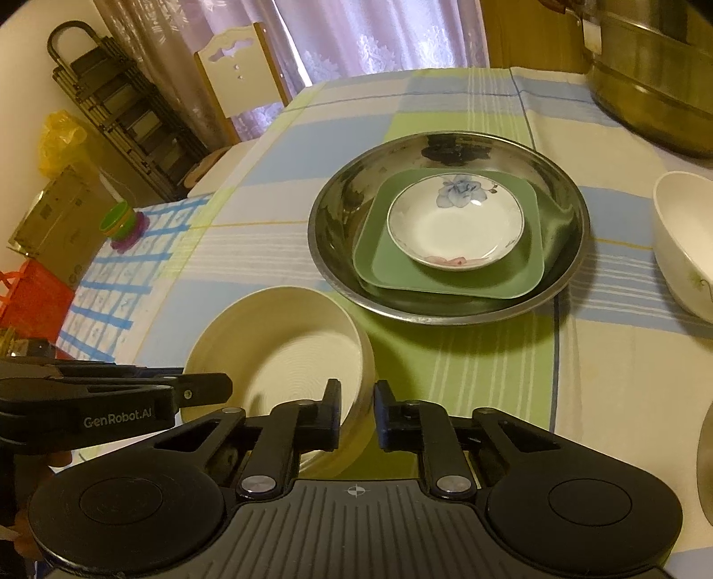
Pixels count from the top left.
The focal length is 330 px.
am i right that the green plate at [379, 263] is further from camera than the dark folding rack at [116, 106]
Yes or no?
No.
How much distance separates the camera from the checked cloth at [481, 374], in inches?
7.4 in.
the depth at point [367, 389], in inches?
5.6 in.
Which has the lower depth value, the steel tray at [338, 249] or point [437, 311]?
Point [437, 311].
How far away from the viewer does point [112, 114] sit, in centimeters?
132.1 cm.
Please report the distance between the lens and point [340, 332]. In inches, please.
7.3 in.
